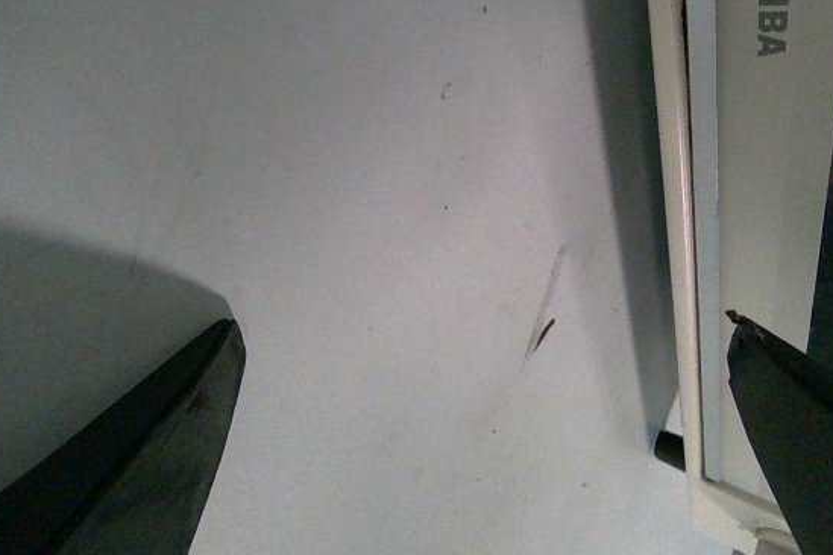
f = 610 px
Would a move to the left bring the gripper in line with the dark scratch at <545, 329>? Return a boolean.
false
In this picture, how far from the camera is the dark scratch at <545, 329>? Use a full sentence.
The depth of the dark scratch at <545, 329> is 190 mm.
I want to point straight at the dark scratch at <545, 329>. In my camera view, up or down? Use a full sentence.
Per the wrist feed, pointing the jaws at the dark scratch at <545, 329> needs a move down.
